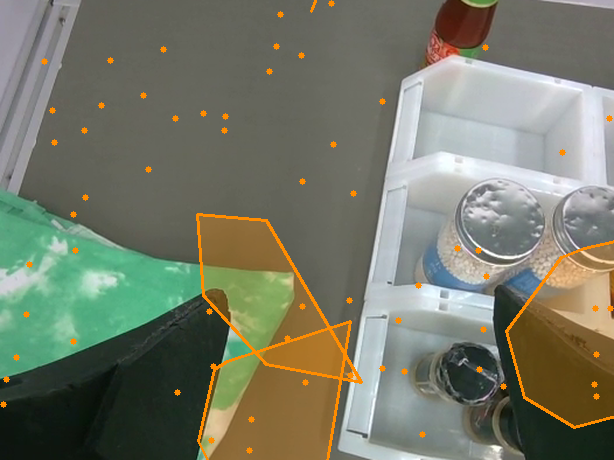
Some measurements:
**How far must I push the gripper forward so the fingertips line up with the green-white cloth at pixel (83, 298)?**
115 millimetres.

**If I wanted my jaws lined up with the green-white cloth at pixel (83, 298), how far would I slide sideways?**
Left by 221 millimetres.

